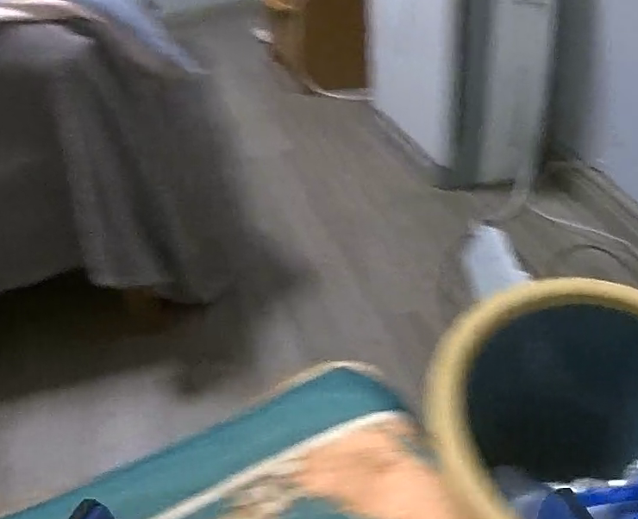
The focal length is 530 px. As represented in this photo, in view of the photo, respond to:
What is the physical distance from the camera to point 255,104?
1522 mm

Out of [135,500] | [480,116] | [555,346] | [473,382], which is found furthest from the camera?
[480,116]

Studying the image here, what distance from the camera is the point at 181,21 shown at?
2.753m

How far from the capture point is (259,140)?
1.298 metres

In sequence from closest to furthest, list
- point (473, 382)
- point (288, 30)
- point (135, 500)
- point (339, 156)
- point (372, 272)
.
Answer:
point (135, 500) < point (473, 382) < point (372, 272) < point (339, 156) < point (288, 30)

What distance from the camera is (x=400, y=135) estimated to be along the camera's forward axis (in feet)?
3.909

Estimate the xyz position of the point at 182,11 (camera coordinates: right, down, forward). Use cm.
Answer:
(-78.6, -147.9, 281.2)

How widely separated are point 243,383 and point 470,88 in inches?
26.24

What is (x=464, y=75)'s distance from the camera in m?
0.916

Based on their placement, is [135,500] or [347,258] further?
[347,258]

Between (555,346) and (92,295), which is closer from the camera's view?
(555,346)

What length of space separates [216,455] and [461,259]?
0.647 metres

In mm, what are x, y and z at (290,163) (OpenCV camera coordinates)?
(-62, -217, 1182)

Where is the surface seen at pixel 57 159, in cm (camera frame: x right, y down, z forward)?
(-30.7, -13.0, 57.1)

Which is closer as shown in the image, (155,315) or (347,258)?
(155,315)

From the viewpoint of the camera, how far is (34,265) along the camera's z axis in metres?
0.633

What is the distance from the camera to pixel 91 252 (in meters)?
0.587

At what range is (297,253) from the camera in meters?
0.904

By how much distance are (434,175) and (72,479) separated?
854 mm

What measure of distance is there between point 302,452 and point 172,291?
1.640 ft

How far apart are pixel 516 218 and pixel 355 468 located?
777 mm

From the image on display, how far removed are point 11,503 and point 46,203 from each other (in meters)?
0.380

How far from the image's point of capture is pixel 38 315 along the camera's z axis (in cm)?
81.7
